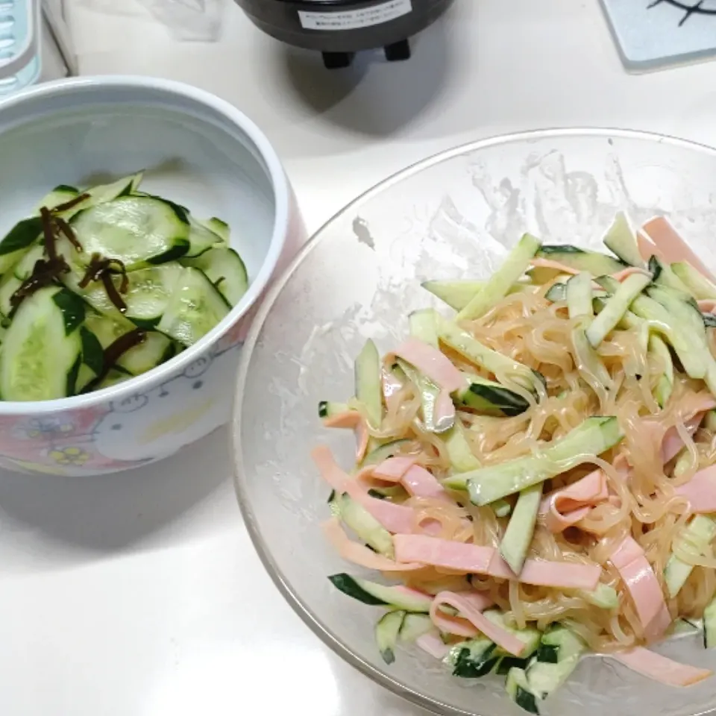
Q1. What size is the sliced cucumber at 539,462 along its longest edge? Tell me briefly.
A1. 5.9 centimetres.

Q2. What size is the pink ham slice at 493,563 along its longest edge? Tell me briefly.
A2. 6.8 centimetres.

Q3. What size is the cucumber slice in bowl at 133,230 along its longest edge? Tell me briefly.
A3. 4.8 centimetres.

Q4. Before the grasp: does the cucumber slice in bowl at 133,230 fit within a 1 centimetre grip aperture? (Y/N)
A4. N

Q5. Could you tell me how far apart the cucumber slice in bowl at 133,230 and the sliced cucumber at 539,462 really are? Tell me briefly.
A5. Looks like 21.0 centimetres.

Q6. What's the camera's distance to the sliced cucumber at 539,462? Tell me briefly.
A6. Estimated at 44.4 centimetres.

